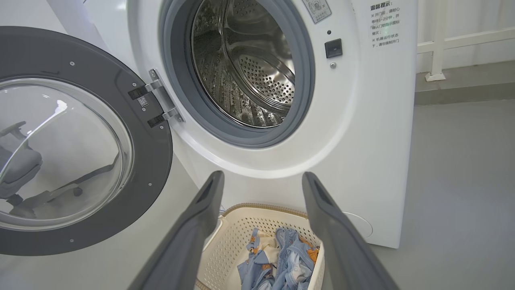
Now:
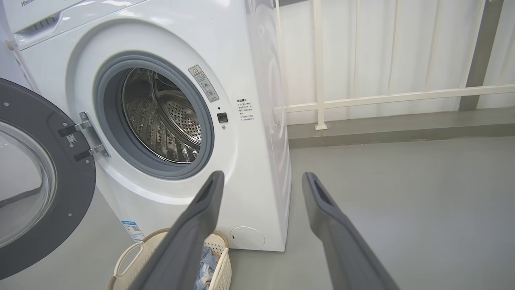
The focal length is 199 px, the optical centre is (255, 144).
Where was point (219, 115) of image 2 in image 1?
[328, 45]
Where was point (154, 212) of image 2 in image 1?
[233, 184]
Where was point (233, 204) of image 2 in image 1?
[336, 183]
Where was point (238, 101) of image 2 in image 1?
[372, 9]
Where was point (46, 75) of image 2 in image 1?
[109, 29]
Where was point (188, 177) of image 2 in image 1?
[272, 145]
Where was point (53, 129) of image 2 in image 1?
[123, 91]
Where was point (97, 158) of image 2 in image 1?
[172, 123]
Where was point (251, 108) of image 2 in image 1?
[398, 19]
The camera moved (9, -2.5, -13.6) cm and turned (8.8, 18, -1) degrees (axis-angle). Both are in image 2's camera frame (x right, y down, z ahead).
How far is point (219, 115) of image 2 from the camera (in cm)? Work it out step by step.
Match in image 1: (328, 45)
Lens distortion: small
Without the rotation = (328, 45) rotated by (-8.8, -18, 1) degrees = (261, 86)
Parallax in x = 261 - 219 = 42 px
Pixels from centre = 261 - 255 = 6 px
Depth = (focal length * move right - pixels from centre * move ahead) / parallax = (199 * 9 - 6 * (-13.6)) / 42 = (1791 - (-81.6)) / 42 = 1872.6 / 42 = 44.6 cm
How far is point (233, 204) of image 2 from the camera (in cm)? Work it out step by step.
Match in image 1: (336, 183)
Lens distortion: small
Without the rotation = (336, 183) rotated by (-8.8, -18, 1) degrees = (270, 213)
Parallax in x = 270 - 233 = 37 px
Pixels from centre = 270 - 255 = 15 px
Depth = (focal length * move right - pixels from centre * move ahead) / parallax = (199 * 9 - 15 * (-13.6)) / 37 = (1791 - (-204)) / 37 = 1995 / 37 = 53.9 cm
